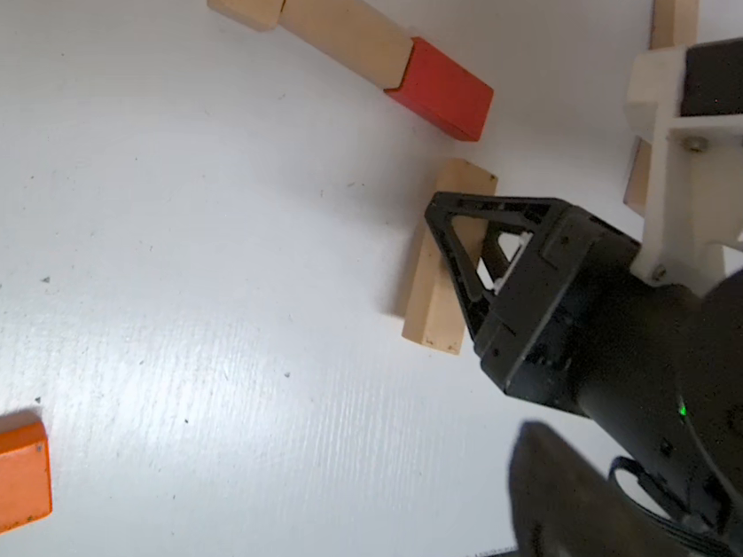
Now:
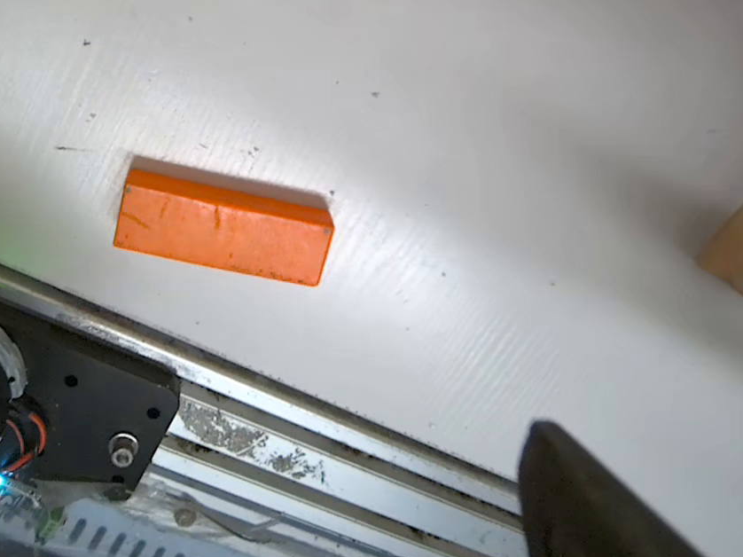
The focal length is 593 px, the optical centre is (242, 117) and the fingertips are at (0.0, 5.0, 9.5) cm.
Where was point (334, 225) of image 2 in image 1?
[49, 435]
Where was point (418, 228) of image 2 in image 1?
[143, 387]
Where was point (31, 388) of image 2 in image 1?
out of view
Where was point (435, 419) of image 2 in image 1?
out of view
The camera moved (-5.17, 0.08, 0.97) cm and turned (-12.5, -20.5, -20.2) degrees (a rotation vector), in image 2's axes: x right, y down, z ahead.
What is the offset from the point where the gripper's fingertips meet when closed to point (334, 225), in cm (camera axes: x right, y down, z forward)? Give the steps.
Match in image 1: (49, 435)
Lens distortion: small
Corrected for the turn = (49, 435) rotated by (12.5, 20.5, 20.2) degrees = (208, 232)
Parallax in x = 208 - 334 = -126 px
Pixels from centre = 208 - 242 = -34 px
Depth = (focal length · move right - pixels from centre · move ahead) / parallax = (593 · (-5.17) - (-34) · 0.97) / (-126) = (-3065.81 - (-32.98)) / (-126) = -3032.83 / (-126) = 24.1 cm
Right of the camera ≈ 3.8 cm
Down from the camera ≈ 4.1 cm
From the fingertips = (right, down, depth) - fingertips = (3.8, 4.1, 24.1) - (0.0, 5.0, 9.5) = (3.8, -0.9, 14.6) cm
If I closed now, would that point be between the fingertips? no
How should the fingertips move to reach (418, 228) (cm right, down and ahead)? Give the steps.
Match in image 1: (143, 387)
Lens distortion: small
Corrected for the turn = (143, 387) rotated by (12.5, 20.5, 20.2) degrees = (294, 231)
Parallax in x = 294 - 418 = -124 px
Pixels from centre = 294 - 242 = 52 px
Depth = (focal length · move right - pixels from centre · move ahead) / parallax = (593 · (-5.17) - 52 · 0.97) / (-124) = (-3065.81 - 50.44) / (-124) = -3116.25 / (-124) = 25.1 cm
Right of the camera ≈ 7.5 cm
Down from the camera ≈ 4.4 cm
From the fingertips = (right, down, depth) - fingertips = (7.5, 4.4, 25.1) - (0.0, 5.0, 9.5) = (7.5, -0.6, 15.6) cm
If I closed now, would that point be between the fingertips? no
